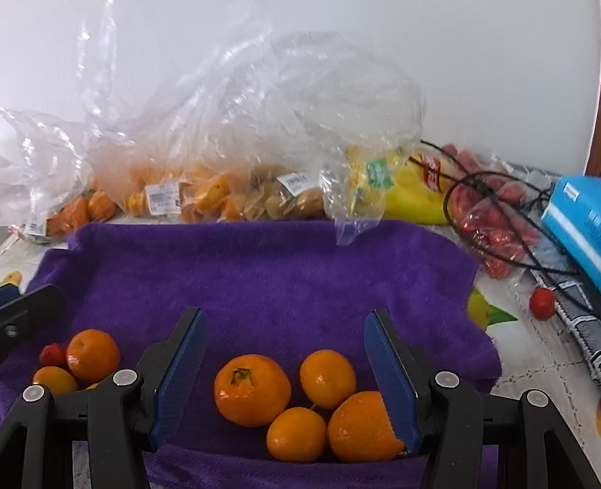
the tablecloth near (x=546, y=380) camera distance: 7in
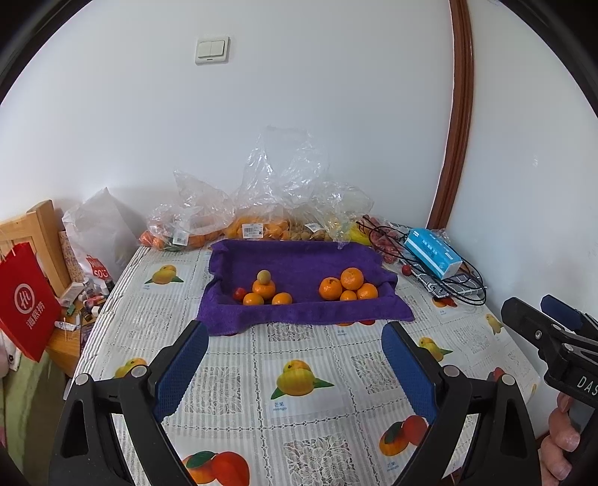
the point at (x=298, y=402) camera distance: 10in
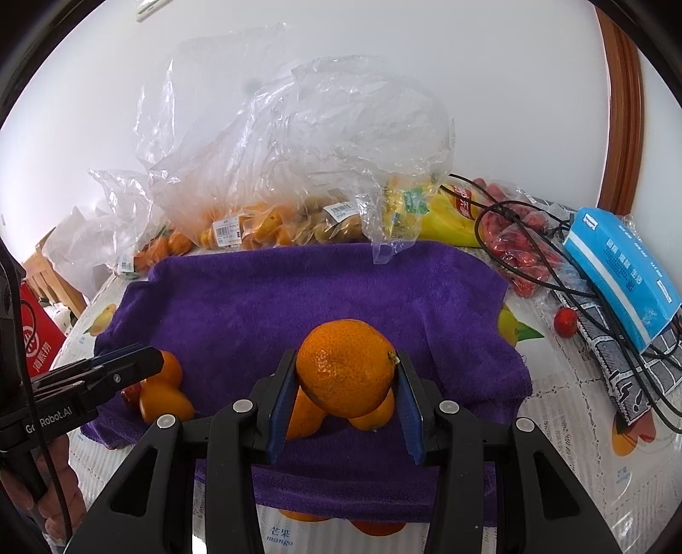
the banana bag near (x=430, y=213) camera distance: 11in
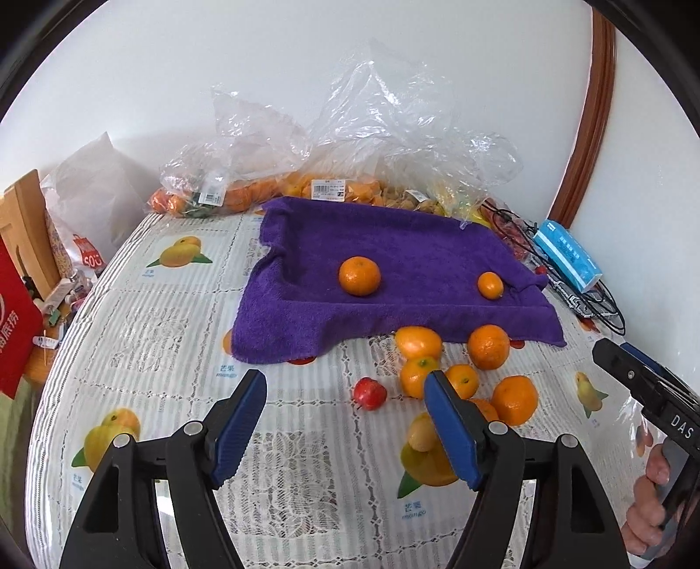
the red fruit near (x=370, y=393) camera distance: 7in
